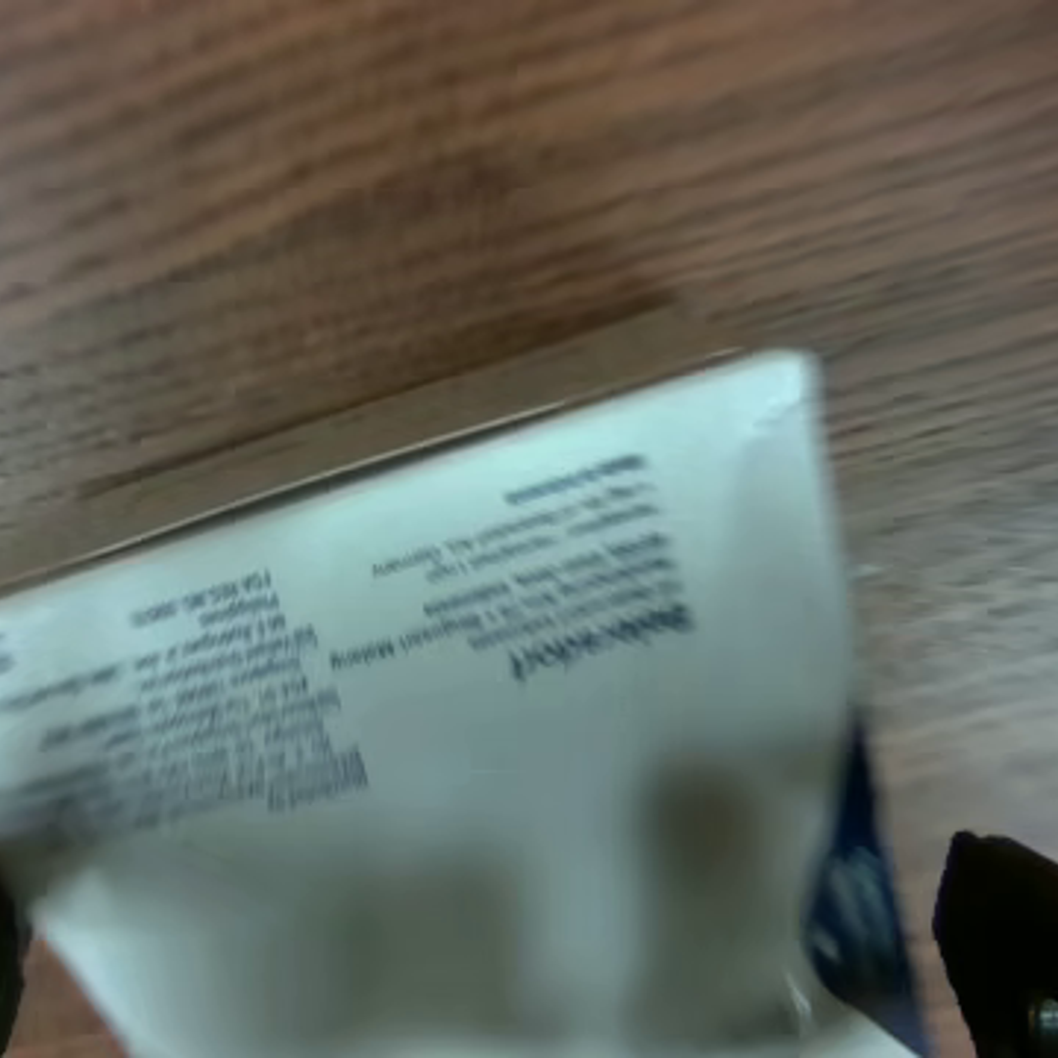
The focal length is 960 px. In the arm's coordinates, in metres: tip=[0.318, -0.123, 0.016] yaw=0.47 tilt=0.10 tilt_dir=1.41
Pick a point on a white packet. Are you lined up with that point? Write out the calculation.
White packet: pixel (389, 753)
Spot straight below the gripper: (506, 875)
Gap right in the picture: about -0.010 m
Gap up in the picture: about 0.020 m
Picture right, in the arm's axes = (cos(yaw), sin(yaw)) = (cos(0.47), sin(0.47)) = (0.892, 0.453)
Picture up, in the arm's axes = (-sin(yaw), cos(yaw)) = (-0.453, 0.892)
Move = gap right * picture right + gap up * picture up = -0.010 * (0.892, 0.453) + 0.020 * (-0.453, 0.892) = (-0.018, 0.013) m
Target = tip + move = (0.318, -0.123) + (-0.018, 0.013) = (0.300, -0.110) m
Length of the move = sqrt((-0.018)^2 + 0.013^2) = 0.022 m
Lined up (within 0.02 m)? 0.022 >= 0.02, so no
